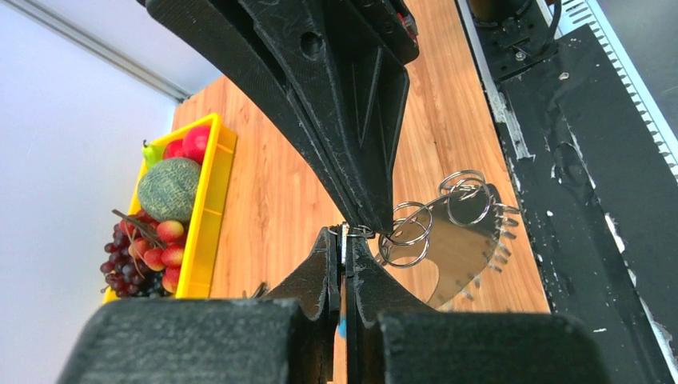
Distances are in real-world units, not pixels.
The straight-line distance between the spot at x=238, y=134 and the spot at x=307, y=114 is 59.1 cm.
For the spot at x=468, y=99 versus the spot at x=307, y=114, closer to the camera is the spot at x=307, y=114.
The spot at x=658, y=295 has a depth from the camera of 26.4 cm.
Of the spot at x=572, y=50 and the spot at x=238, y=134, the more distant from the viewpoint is the spot at x=238, y=134.
